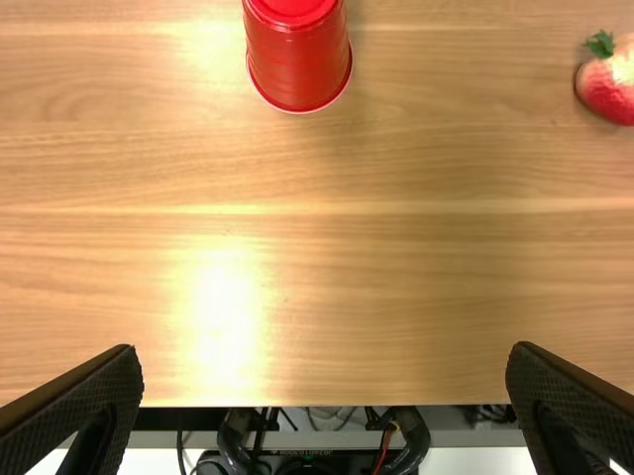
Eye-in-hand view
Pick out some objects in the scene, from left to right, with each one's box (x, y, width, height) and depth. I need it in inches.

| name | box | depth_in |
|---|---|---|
| red plastic cup | [243, 0, 110, 113] | 10.6 |
| red strawberry | [576, 31, 58, 95] | 12.3 |

